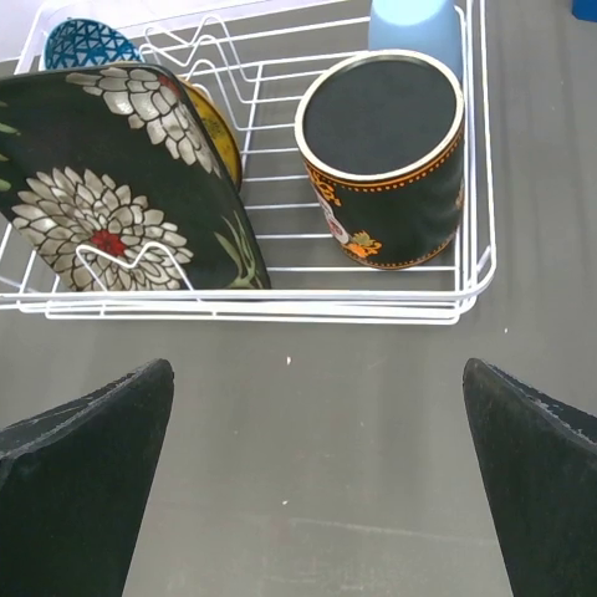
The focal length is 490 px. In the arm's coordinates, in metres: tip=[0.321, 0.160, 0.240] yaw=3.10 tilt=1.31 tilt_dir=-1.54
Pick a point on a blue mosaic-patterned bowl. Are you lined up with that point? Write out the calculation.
Blue mosaic-patterned bowl: at (78, 42)
Where the gripper would land if lowered straight down: (402, 458)
Gap right in the picture ~ -0.248 m
Gap up in the picture ~ 0.342 m
Picture right, in the arm's axes = (cos(yaw), sin(yaw)) = (cos(3.10), sin(3.10)) = (-0.999, 0.042)
Picture up, in the arm's axes = (-sin(yaw), cos(yaw)) = (-0.042, -0.999)
Move = gap right * picture right + gap up * picture up = -0.248 * (-0.999, 0.042) + 0.342 * (-0.042, -0.999) = (0.233, -0.352) m
Target = tip + move = (0.321, 0.160) + (0.233, -0.352) = (0.554, -0.192) m
Distance to move = sqrt(0.233**2 + (-0.352)**2) = 0.422 m
Lined up (within 0.02 m)? 0.422 >= 0.02, so no
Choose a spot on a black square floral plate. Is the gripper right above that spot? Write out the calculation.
Black square floral plate: at (96, 158)
Where the gripper would land if lowered straight down: (402, 458)
Gap right in the picture ~ -0.178 m
Gap up in the picture ~ 0.181 m
Picture right, in the arm's axes = (cos(yaw), sin(yaw)) = (cos(3.10), sin(3.10)) = (-0.999, 0.042)
Picture up, in the arm's axes = (-sin(yaw), cos(yaw)) = (-0.042, -0.999)
Move = gap right * picture right + gap up * picture up = -0.178 * (-0.999, 0.042) + 0.181 * (-0.042, -0.999) = (0.170, -0.188) m
Target = tip + move = (0.321, 0.160) + (0.170, -0.188) = (0.491, -0.028) m
Distance to move = sqrt(0.170**2 + (-0.188)**2) = 0.253 m
Lined up (within 0.02 m)? 0.253 >= 0.02, so no
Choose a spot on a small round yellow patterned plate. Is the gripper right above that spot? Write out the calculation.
Small round yellow patterned plate: at (220, 131)
Where the gripper would land if lowered straight down: (402, 458)
Gap right in the picture ~ -0.119 m
Gap up in the picture ~ 0.242 m
Picture right, in the arm's axes = (cos(yaw), sin(yaw)) = (cos(3.10), sin(3.10)) = (-0.999, 0.042)
Picture up, in the arm's axes = (-sin(yaw), cos(yaw)) = (-0.042, -0.999)
Move = gap right * picture right + gap up * picture up = -0.119 * (-0.999, 0.042) + 0.242 * (-0.042, -0.999) = (0.109, -0.247) m
Target = tip + move = (0.321, 0.160) + (0.109, -0.247) = (0.430, -0.087) m
Distance to move = sqrt(0.109**2 + (-0.247)**2) = 0.270 m
Lined up (within 0.02 m)? 0.270 >= 0.02, so no
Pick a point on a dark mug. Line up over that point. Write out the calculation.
Dark mug: at (381, 118)
Where the gripper would land if lowered straight down: (402, 458)
Gap right in the picture ~ 0.015 m (measured parallel to the ground, though from here the point appears left of the landing spot)
Gap up in the picture ~ 0.177 m
Picture right, in the arm's axes = (cos(yaw), sin(yaw)) = (cos(3.10), sin(3.10)) = (-0.999, 0.042)
Picture up, in the arm's axes = (-sin(yaw), cos(yaw)) = (-0.042, -0.999)
Move = gap right * picture right + gap up * picture up = 0.015 * (-0.999, 0.042) + 0.177 * (-0.042, -0.999) = (-0.022, -0.176) m
Target = tip + move = (0.321, 0.160) + (-0.022, -0.176) = (0.299, -0.016) m
Distance to move = sqrt((-0.022)**2 + (-0.176)**2) = 0.177 m
Lined up before the move (within 0.02 m)? 0.177 >= 0.02, so no
